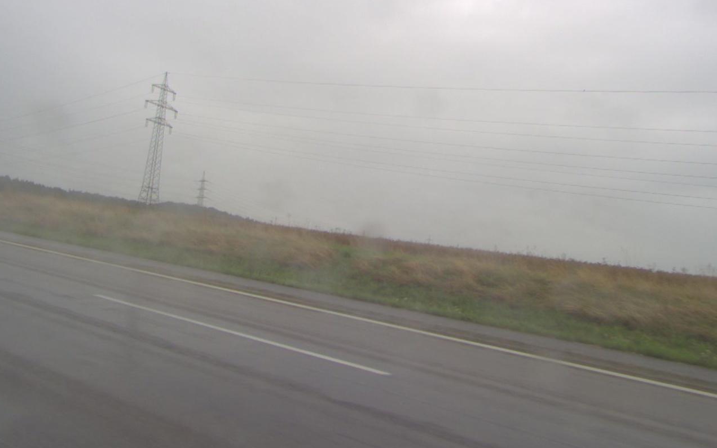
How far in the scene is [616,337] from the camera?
561 inches

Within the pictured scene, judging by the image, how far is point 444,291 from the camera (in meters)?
17.8

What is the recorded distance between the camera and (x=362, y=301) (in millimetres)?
15544

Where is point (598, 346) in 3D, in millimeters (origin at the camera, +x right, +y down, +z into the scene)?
(5426, 2655, 12339)

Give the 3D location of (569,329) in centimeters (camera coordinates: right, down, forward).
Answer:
(575, 276, 1491)

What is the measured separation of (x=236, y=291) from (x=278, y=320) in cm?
401

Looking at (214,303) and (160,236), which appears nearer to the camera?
(214,303)

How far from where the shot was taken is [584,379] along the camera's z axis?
25.7ft

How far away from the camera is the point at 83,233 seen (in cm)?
2849

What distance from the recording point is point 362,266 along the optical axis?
20.3m

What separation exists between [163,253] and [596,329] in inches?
699

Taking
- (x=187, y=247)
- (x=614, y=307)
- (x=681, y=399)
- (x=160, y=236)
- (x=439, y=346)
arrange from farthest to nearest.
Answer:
(x=160, y=236) → (x=187, y=247) → (x=614, y=307) → (x=439, y=346) → (x=681, y=399)

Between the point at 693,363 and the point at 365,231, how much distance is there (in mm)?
19675

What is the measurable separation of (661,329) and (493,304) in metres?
4.53

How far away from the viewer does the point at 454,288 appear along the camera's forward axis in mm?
18048

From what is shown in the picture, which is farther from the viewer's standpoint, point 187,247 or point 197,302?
point 187,247

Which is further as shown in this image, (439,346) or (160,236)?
(160,236)

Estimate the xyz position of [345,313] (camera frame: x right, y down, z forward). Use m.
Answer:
(-0.28, 1.87, 11.91)

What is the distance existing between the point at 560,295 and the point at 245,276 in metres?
10.1

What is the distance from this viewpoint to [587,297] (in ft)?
52.3

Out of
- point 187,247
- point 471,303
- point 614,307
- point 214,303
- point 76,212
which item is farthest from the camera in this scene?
point 76,212

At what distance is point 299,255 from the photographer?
2178cm

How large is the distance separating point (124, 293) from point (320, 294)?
22.1ft
